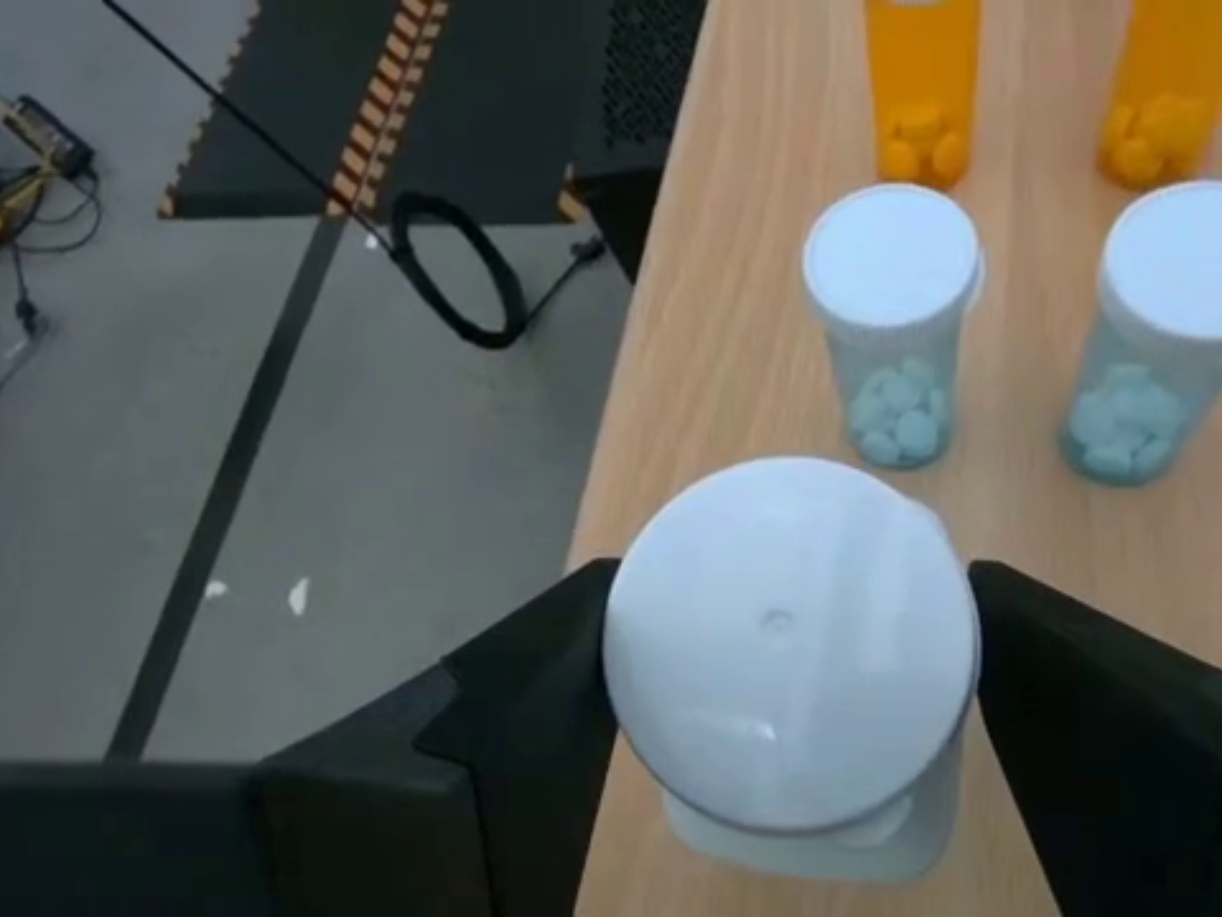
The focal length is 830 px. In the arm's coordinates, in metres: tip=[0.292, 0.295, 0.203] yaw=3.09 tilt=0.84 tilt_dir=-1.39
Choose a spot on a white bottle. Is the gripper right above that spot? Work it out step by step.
White bottle: pixel (790, 648)
Spot straight below the gripper: (795, 610)
Gap right in the image ≈ 0.004 m
Gap up in the image ≈ -0.012 m
Image right, in the arm's axes = (cos(yaw), sin(yaw)) = (cos(3.09), sin(3.09)) = (-0.999, 0.052)
Image up, in the arm's axes = (-sin(yaw), cos(yaw)) = (-0.052, -0.999)
Move = gap right · image right + gap up · image up = 0.004 · (-0.999, 0.052) + (-0.012) · (-0.052, -0.999) = (-0.003, 0.012) m
New position = tip + move = (0.292, 0.295) + (-0.003, 0.012) = (0.289, 0.307) m
Distance to move = √((-0.003)² + 0.012²) = 0.012 m
Lined up (within 0.02 m)? 0.012 < 0.02, so yes
